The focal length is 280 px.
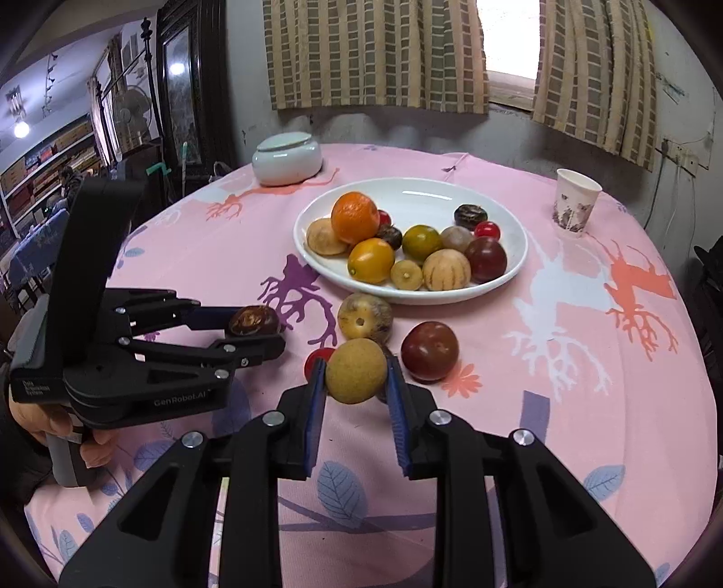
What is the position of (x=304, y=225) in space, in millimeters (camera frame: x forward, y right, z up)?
(302, -60, 78)

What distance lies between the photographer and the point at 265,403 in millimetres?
177

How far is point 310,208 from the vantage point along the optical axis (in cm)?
32.3

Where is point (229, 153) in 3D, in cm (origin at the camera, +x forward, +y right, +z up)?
(129.8, -72.0, 79.6)

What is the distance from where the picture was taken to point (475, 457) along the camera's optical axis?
57 millimetres

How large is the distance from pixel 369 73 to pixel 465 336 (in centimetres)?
96.8

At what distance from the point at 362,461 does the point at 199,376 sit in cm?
10.6

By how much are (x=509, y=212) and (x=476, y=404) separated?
240 mm

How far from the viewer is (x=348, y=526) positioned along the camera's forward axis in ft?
0.380

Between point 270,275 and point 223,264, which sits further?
point 223,264

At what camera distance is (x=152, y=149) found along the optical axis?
4.140 ft

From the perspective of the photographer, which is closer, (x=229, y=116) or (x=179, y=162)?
(x=229, y=116)

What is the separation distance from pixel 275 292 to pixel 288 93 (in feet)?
3.830

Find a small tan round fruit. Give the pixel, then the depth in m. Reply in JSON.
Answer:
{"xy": [356, 371], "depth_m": 0.104}

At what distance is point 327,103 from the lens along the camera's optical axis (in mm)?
947

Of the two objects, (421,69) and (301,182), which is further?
(421,69)

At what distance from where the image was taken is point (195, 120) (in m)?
1.073

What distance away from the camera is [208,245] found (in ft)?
1.105
